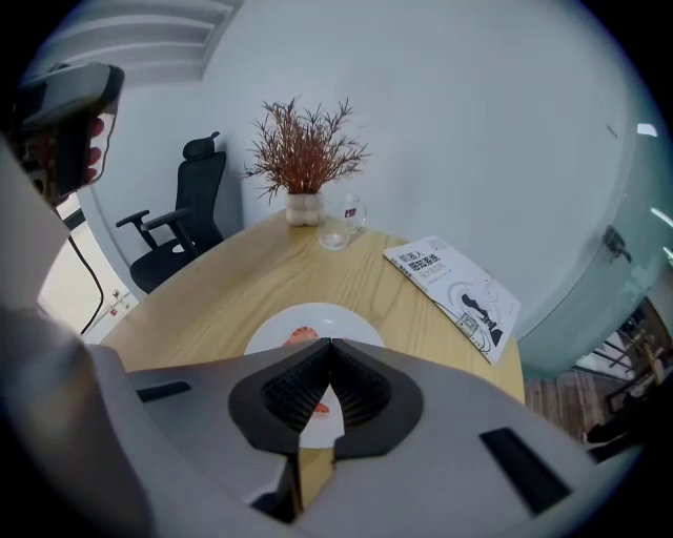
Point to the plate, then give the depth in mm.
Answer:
[334, 314], 197 mm

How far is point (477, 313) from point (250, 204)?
1.277 metres

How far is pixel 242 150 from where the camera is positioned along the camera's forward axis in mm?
780

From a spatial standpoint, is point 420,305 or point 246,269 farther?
point 246,269

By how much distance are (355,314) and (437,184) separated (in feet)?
1.891

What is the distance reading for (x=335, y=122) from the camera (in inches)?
9.60

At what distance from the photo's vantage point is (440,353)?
0.165m

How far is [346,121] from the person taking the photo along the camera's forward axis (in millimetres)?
490

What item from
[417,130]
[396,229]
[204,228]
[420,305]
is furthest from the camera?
[204,228]

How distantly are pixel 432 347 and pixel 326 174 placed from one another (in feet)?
1.155

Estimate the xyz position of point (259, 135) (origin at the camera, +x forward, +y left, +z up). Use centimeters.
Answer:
(67.4, 41.6, 71.7)

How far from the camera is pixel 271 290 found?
0.753ft

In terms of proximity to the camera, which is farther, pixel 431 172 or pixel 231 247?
pixel 431 172

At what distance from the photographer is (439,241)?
1.164 ft

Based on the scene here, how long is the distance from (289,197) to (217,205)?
1417 mm

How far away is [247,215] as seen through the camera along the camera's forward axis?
43.55 inches

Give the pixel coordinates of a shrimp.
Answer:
[301, 337]

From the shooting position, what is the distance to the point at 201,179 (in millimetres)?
769

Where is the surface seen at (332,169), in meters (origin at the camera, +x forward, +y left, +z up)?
(0.293, 0.005, 0.195)
